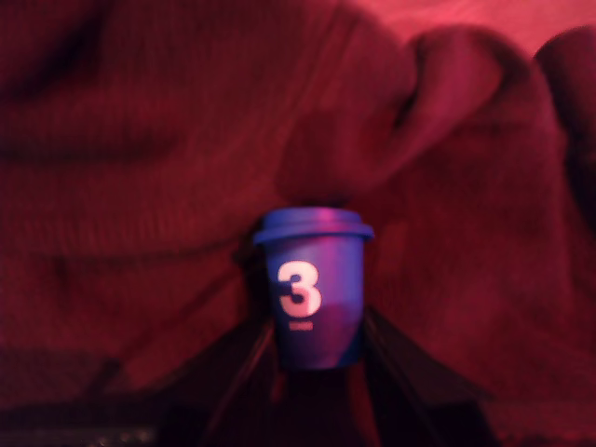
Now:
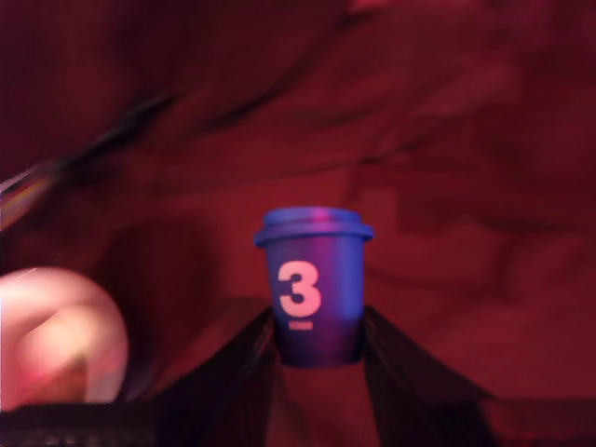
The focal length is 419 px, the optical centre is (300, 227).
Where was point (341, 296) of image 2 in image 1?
moved
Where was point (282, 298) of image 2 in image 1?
moved
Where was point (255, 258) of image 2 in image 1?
out of view
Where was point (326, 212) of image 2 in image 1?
moved
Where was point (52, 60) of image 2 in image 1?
out of view
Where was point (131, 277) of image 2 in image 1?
out of view
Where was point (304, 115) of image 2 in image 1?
out of view
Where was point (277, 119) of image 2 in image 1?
out of view
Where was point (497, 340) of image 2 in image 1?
out of view
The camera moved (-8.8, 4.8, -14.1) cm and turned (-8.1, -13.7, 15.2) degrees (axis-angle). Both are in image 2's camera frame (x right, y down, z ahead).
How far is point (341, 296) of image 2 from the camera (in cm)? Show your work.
In image 1: it moved, so can't triangulate
Depth ≈ 11.1 cm
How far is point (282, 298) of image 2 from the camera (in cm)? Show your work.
In image 1: it moved, so can't triangulate
Depth ≈ 11.4 cm
